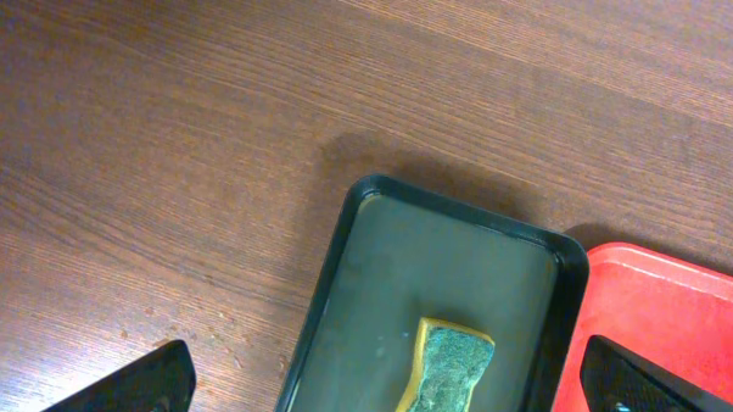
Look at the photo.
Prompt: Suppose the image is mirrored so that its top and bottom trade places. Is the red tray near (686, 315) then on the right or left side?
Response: Right

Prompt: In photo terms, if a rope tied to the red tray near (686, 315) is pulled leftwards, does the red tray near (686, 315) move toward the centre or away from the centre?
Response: Toward the centre

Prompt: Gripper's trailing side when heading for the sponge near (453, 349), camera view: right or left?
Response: Left

